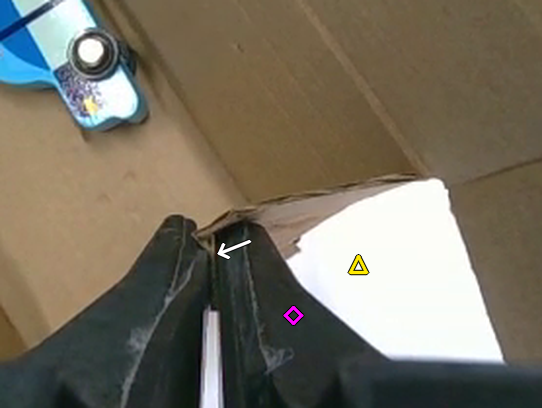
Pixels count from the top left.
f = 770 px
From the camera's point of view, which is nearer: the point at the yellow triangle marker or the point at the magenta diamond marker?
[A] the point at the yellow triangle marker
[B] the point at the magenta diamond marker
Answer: [B]
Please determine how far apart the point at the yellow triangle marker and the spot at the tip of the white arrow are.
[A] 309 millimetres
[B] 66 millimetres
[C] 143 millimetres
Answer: [C]
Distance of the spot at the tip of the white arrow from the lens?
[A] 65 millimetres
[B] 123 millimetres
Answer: [B]
